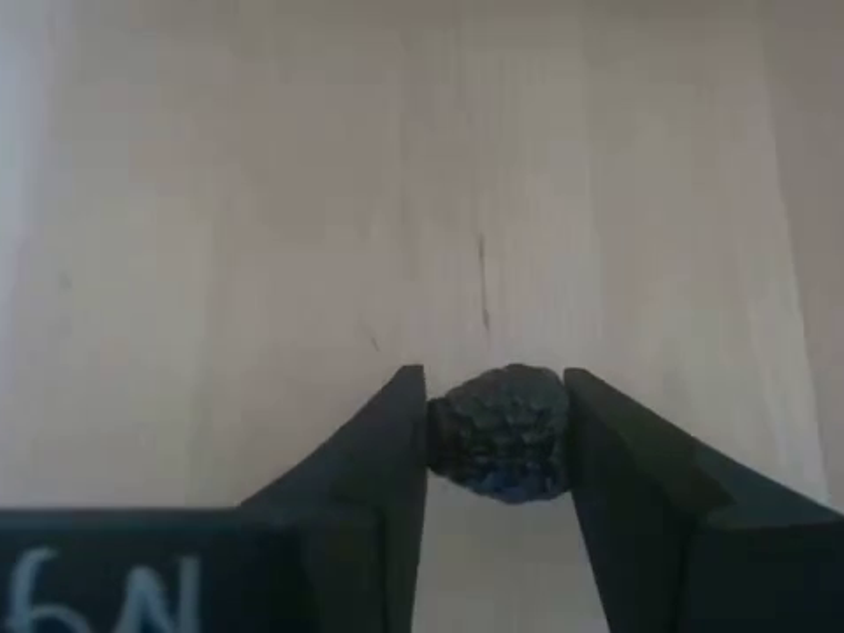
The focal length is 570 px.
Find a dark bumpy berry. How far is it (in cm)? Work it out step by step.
Position in the image: (502, 433)
Opposite edges: (498, 368), (498, 500)
Size in the image = 500 - 368 = 132 px
True size ≈ 2.2 cm
Depth = focal length · true size / size in the image = 570 · 2.2 / 132 = 9.5 cm
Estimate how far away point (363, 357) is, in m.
0.13
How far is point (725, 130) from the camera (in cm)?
14.8
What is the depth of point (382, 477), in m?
0.07
